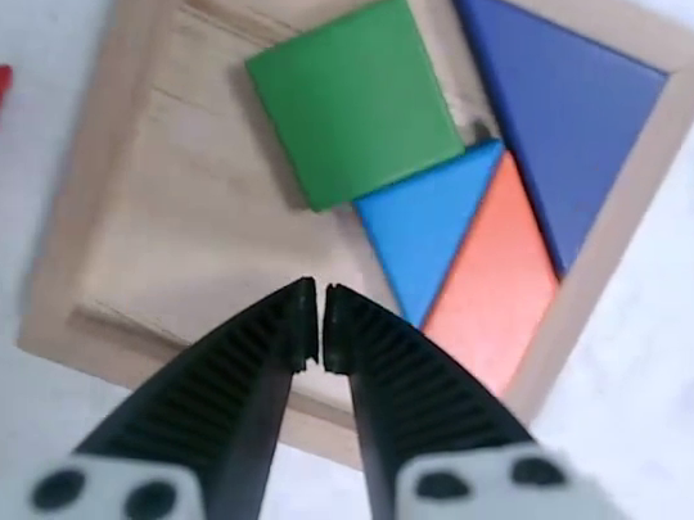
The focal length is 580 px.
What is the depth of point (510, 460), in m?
0.08
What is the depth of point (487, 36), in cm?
11.6
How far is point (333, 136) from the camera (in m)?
0.12
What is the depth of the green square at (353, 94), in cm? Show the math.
Actual span ≈ 3.4 cm
Edges: (323, 26), (392, 181)
Apparent span = sqrt((392 - 323)^2 + (181 - 26)^2) = 170 px
Distance from the camera = focal length * actual span / apparent span = 580 * 3.4 / 170 = 11.6 cm
